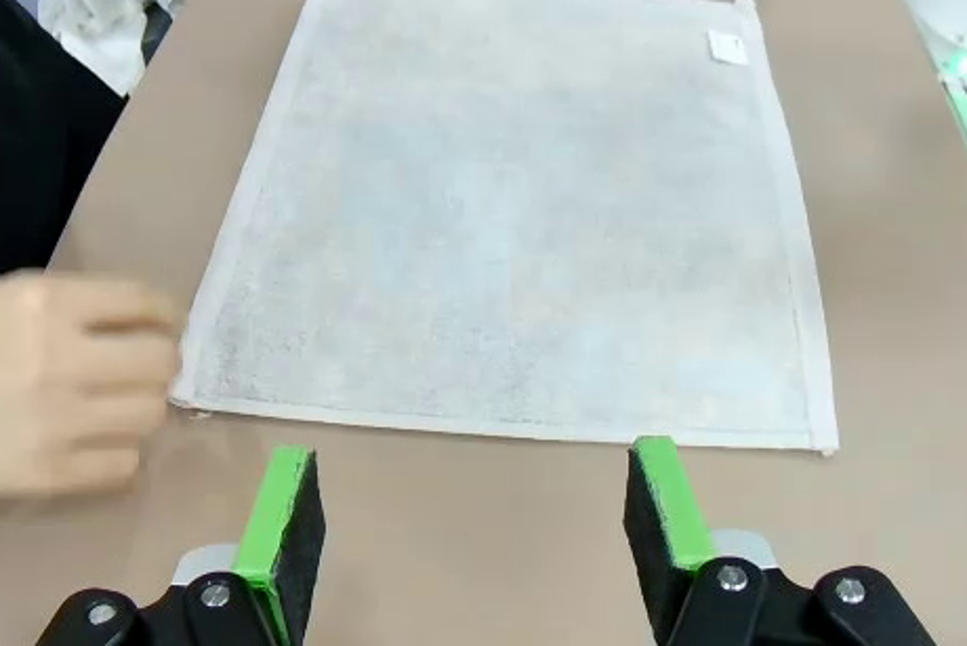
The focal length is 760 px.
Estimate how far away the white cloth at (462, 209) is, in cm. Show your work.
Physical span ≈ 33.9 cm
Edge pixels: (234, 199), (805, 225)
Apparent span = √((805 − 234)² + (225 − 199)²) = 572 px
Depth = focal length × physical span / apparent span = 760 × 33.9 / 572 = 45.0 cm
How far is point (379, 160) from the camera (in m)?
0.451
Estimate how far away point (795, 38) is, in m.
0.522
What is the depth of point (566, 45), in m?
0.511
